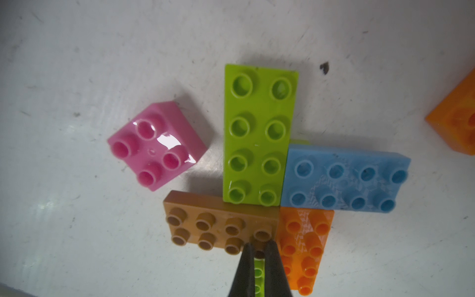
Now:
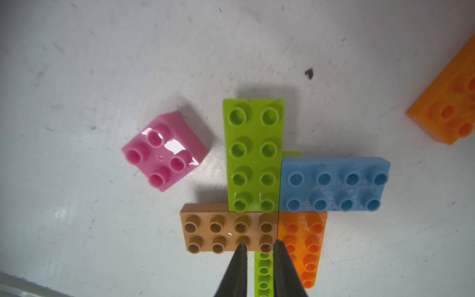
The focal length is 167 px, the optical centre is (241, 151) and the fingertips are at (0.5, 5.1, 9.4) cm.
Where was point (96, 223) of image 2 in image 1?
[77, 222]
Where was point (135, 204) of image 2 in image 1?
[121, 203]
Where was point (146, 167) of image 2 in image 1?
[134, 162]
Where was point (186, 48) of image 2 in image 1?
[188, 29]
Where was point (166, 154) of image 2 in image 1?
[159, 149]
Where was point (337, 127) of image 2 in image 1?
[350, 129]
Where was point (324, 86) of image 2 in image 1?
[340, 84]
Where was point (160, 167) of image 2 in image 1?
[152, 164]
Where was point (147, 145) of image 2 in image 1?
[137, 137]
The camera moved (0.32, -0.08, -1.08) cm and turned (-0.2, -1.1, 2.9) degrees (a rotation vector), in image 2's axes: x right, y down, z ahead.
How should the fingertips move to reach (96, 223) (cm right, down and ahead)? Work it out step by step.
In image 1: (77, 222)
Lens distortion: small
Without the rotation = (77, 222) rotated by (0.2, 1.1, -2.9) degrees = (87, 228)
Parallax in x = 87 - 96 = -9 px, too small to triangulate
Estimated depth ≈ 12.8 cm
Right of the camera ≈ -11.2 cm
Down from the camera ≈ 5.2 cm
From the fingertips = (right, down, depth) - fingertips = (-11.2, 5.2, 12.8) - (0.5, 5.1, 9.4) = (-11.7, 0.1, 3.4) cm
Between the fingers? no
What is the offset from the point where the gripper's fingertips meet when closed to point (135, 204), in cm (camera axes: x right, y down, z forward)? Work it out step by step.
In image 1: (121, 203)
Lens distortion: small
Without the rotation = (121, 203) rotated by (0.2, 1.1, -2.9) degrees = (129, 208)
Parallax in x = 129 - 135 = -6 px, too small to triangulate
Estimated depth ≈ 12.1 cm
Right of the camera ≈ -7.8 cm
Down from the camera ≈ 3.6 cm
From the fingertips = (right, down, depth) - fingertips = (-7.8, 3.6, 12.1) - (0.5, 5.1, 9.4) = (-8.3, -1.5, 2.7) cm
Between the fingers? no
